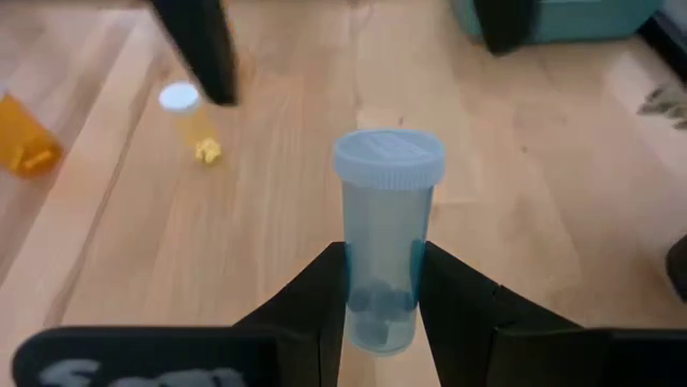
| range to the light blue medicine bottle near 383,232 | 3.2 in. |
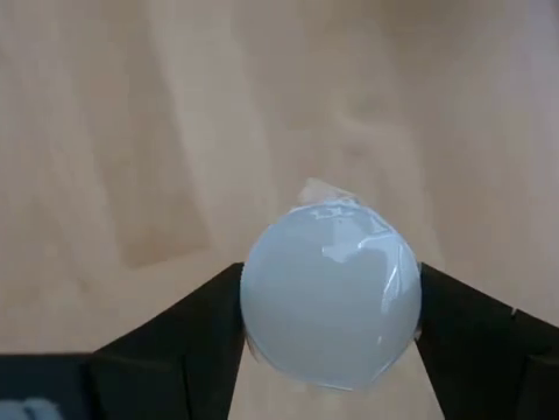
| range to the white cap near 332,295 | 3.6 in. |
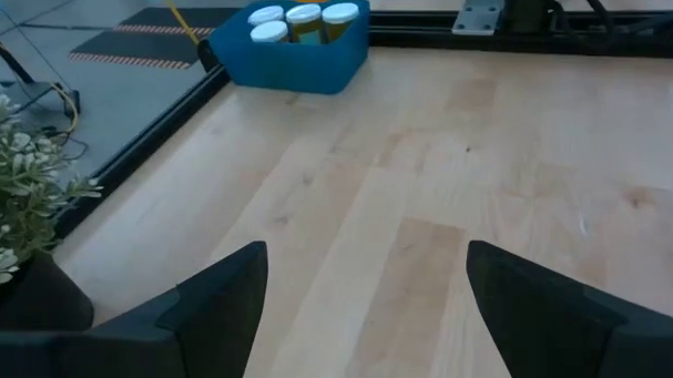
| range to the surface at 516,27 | 17.1 in. |
